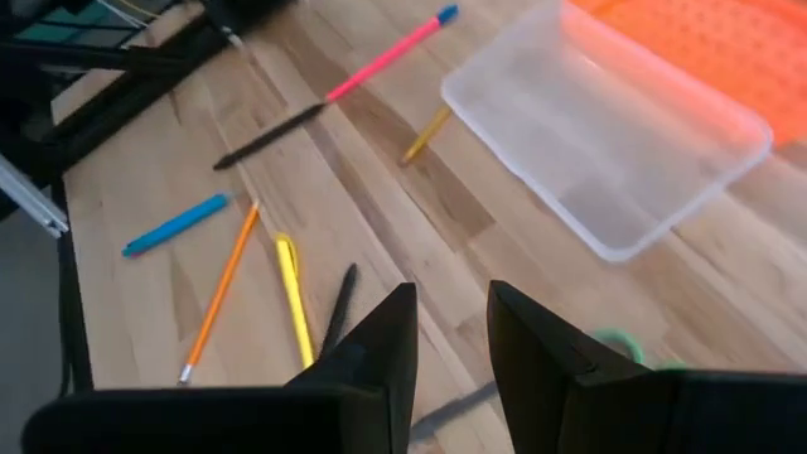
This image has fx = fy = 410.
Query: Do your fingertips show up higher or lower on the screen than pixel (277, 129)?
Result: lower
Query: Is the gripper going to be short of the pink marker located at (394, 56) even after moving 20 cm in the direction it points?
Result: yes
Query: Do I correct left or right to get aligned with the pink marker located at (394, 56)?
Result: left
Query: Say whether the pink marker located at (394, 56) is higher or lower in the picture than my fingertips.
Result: higher
